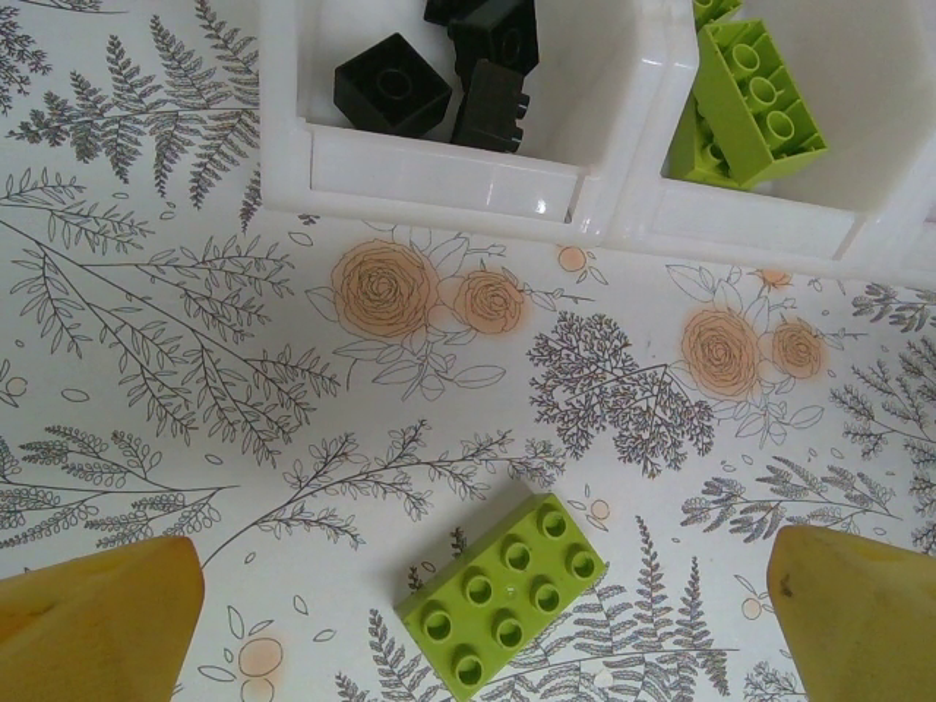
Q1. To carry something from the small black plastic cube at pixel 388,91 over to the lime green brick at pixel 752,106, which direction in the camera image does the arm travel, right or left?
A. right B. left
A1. A

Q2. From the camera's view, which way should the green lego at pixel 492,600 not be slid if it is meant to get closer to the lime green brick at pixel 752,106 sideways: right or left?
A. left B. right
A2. A

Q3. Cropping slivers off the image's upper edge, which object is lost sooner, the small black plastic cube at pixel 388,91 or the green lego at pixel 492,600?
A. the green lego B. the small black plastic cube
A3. B

